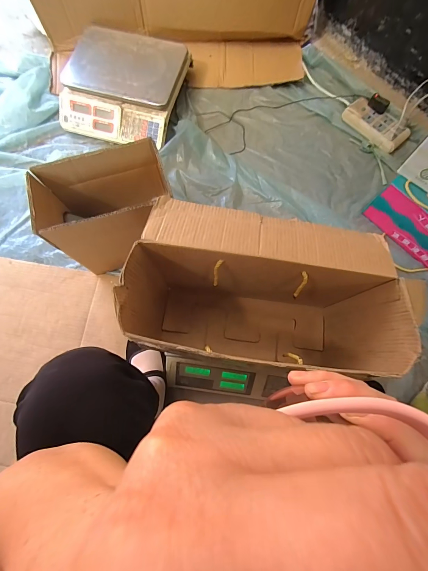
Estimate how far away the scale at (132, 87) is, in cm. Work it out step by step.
Edges: (59, 74), (176, 98)
Physical size ≈ 35.8 cm
Size in the image = √((176 - 59)² + (98 - 74)²) = 119 px
Focal length ≈ 280 px
Distance = focal length · physical size / size in the image = 280 · 35.8 / 119 = 84.2 cm
